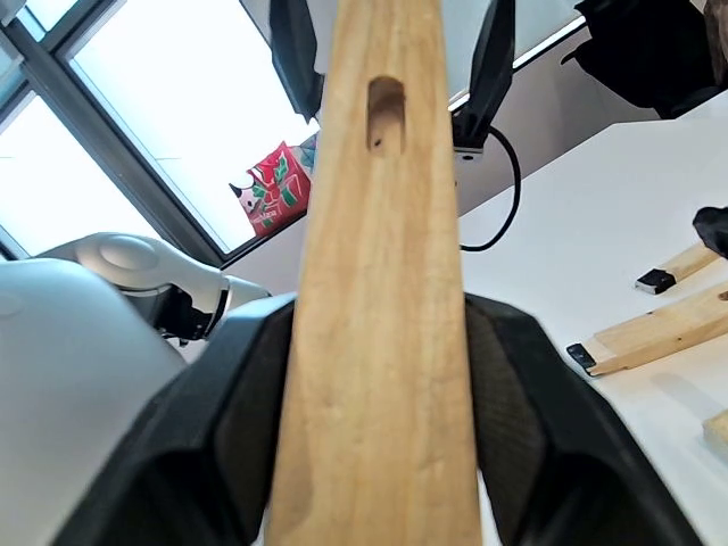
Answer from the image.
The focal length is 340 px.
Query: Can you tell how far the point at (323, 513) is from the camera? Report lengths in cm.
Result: 6.4
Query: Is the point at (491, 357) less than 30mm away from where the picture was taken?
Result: Nope
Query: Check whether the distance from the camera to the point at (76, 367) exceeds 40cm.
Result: Nope
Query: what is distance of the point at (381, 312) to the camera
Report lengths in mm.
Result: 78
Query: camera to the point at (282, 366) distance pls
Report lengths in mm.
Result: 75
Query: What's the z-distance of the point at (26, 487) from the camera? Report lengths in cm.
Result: 14.3
